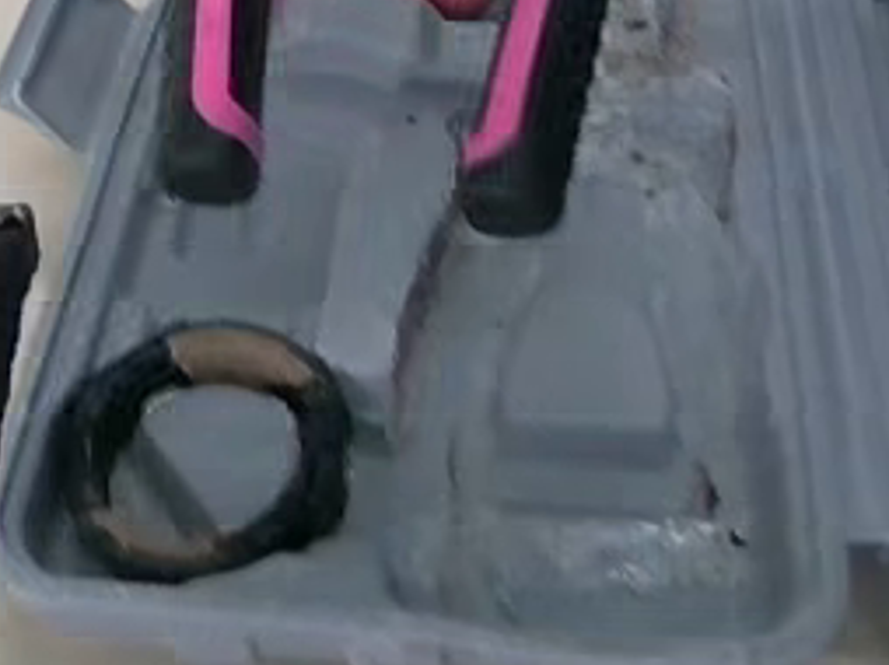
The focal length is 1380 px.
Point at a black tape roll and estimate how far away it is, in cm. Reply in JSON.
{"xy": [194, 358], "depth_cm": 22.0}
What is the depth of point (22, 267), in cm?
10.1
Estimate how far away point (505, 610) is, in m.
0.20
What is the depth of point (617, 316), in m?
0.23
